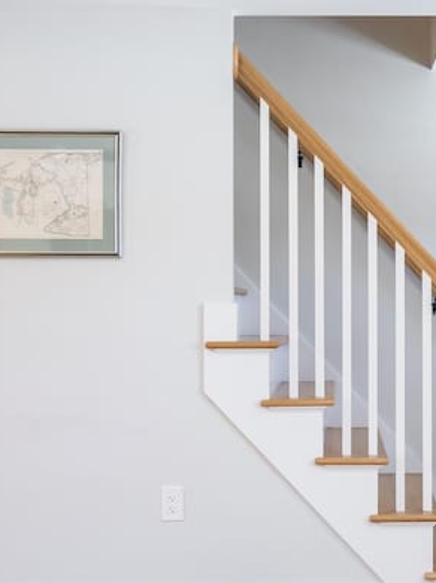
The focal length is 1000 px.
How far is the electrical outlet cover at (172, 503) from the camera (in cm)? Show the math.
Edges: (172, 484), (172, 521)
Real size ≈ 12.5 cm
Apparent size = 521 − 484 = 37 px
Depth = focal length × real size ÷ apparent size = 1000 × 12.5 ÷ 37 = 337.8 cm
